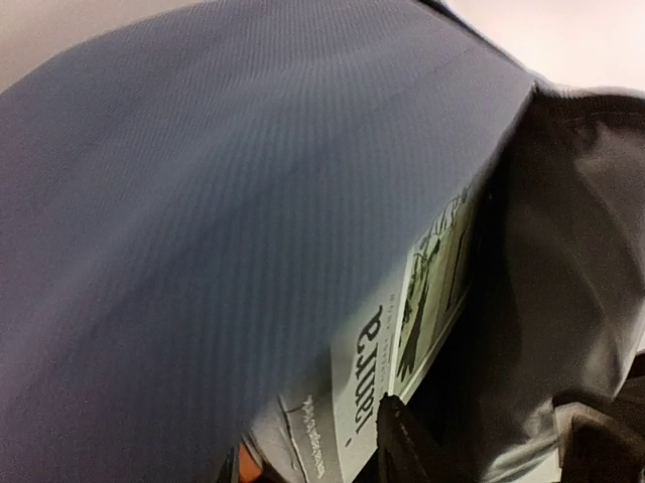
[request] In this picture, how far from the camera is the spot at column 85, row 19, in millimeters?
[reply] About 85 mm from the camera.
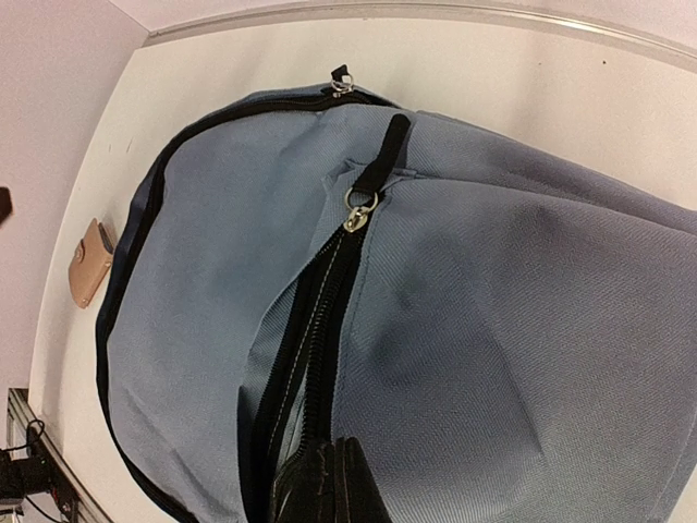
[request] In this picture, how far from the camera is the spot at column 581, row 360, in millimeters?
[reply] About 125 mm from the camera.
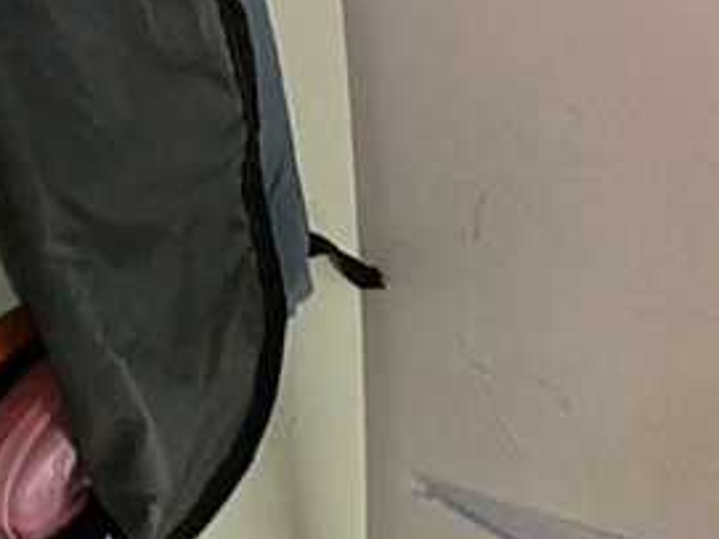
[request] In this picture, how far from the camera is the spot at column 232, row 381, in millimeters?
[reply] About 429 mm from the camera.
